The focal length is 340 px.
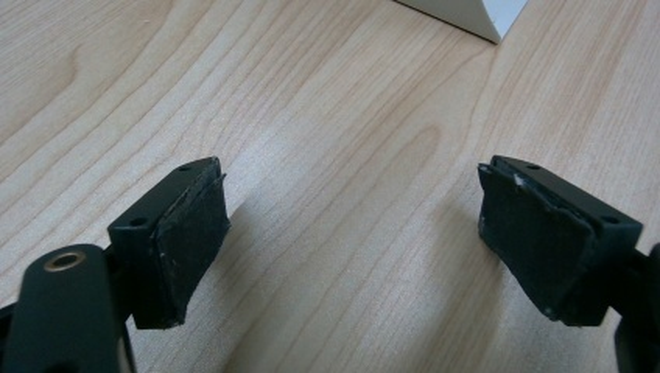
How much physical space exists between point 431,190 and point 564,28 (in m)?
0.10

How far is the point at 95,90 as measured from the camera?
12.5 centimetres

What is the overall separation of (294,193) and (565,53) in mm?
122

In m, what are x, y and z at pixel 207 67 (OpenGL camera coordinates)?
(-0.047, 0.046, -0.130)

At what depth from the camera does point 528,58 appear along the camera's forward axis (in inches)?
5.24

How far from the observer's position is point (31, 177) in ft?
0.36

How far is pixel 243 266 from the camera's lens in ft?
0.32

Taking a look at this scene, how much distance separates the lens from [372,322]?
3.60 inches

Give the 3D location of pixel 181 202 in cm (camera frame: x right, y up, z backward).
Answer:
(-3.2, -0.3, -7.2)

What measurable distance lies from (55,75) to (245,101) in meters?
0.07

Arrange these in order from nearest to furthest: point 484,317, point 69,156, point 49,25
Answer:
1. point 484,317
2. point 69,156
3. point 49,25

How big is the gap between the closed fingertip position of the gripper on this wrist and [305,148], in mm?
27

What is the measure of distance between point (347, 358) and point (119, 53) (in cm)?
13.9

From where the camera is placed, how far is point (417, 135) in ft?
0.38

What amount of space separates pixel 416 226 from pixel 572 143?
0.212 feet

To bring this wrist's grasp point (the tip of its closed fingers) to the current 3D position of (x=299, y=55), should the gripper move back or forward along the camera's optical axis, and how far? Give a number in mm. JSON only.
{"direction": "forward", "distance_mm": 20}

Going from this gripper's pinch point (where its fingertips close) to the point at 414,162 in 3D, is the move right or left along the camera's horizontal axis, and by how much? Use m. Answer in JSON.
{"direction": "right", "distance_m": 0.019}

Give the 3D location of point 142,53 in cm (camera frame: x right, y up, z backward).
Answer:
(-7.4, 5.3, -13.3)

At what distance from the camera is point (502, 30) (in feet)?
0.44

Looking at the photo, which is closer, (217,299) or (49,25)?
(217,299)

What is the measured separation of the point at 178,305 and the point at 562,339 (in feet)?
0.32

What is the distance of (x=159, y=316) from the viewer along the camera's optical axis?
66mm

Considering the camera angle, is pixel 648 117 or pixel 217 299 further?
pixel 648 117

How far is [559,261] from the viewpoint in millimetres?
70

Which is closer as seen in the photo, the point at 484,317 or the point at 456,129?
the point at 484,317

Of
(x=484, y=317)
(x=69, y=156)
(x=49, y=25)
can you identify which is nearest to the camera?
(x=484, y=317)

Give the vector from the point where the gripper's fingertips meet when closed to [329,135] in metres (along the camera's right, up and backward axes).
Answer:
(-0.010, 0.025, -0.003)
